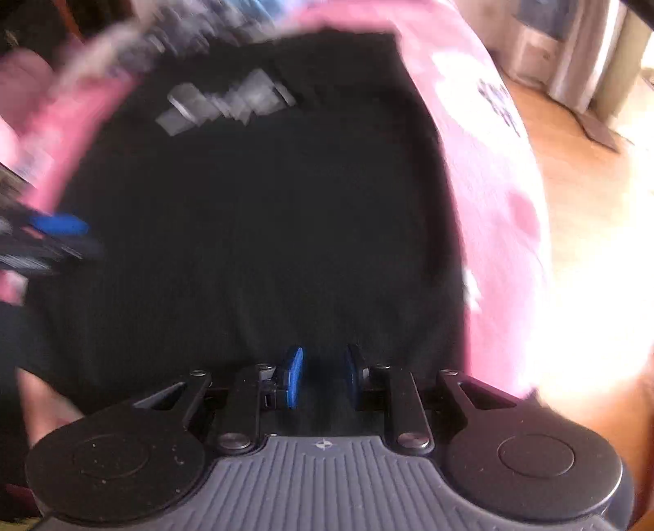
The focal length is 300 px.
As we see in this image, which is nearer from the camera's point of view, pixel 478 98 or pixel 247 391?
pixel 247 391

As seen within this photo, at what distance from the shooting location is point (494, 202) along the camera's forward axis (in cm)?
23.5

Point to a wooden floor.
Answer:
(581, 171)

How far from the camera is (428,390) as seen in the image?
0.082m

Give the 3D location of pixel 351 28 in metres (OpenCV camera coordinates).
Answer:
(0.046, -0.442, 0.396)

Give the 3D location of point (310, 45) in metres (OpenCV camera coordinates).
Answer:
(-0.022, -0.369, 0.371)

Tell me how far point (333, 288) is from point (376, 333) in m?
0.042

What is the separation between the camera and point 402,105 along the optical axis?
281 mm

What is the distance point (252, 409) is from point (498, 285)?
20.5 cm

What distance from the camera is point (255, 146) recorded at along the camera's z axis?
0.272 metres

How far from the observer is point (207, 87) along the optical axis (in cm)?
34.6

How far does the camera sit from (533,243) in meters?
0.225

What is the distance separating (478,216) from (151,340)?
280 millimetres

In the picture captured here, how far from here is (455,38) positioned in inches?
14.73

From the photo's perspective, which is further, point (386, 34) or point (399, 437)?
point (386, 34)

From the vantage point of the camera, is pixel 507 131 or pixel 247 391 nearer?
pixel 247 391

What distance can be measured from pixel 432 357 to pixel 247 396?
0.147m

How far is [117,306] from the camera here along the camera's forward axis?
21.9cm
